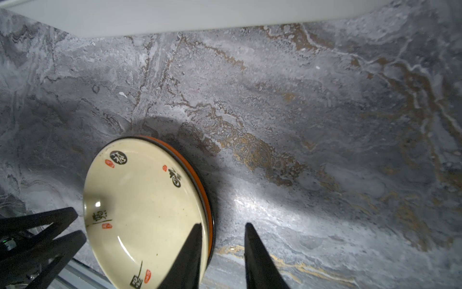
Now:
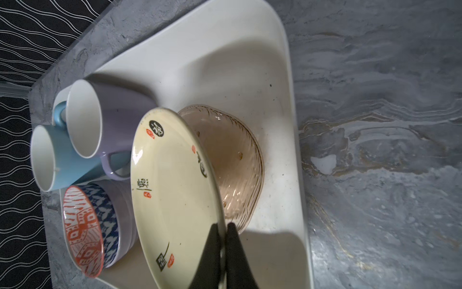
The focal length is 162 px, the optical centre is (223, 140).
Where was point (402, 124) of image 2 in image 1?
out of view
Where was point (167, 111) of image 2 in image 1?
moved
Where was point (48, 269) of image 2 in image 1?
out of view
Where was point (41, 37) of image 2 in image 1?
out of view
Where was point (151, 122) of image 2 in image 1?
moved
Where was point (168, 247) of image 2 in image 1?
moved
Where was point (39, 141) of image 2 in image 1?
out of view
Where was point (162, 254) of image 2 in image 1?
moved
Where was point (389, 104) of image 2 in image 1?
out of view
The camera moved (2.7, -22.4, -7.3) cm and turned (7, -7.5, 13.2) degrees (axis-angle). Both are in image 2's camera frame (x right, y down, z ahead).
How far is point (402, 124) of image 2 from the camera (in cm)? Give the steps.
Same point in image 1: out of view, so can't triangulate
Depth by eye ≈ 13.0 cm
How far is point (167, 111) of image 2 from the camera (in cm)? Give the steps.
Same point in image 1: it moved, so can't triangulate
Depth by eye ≈ 11.9 cm
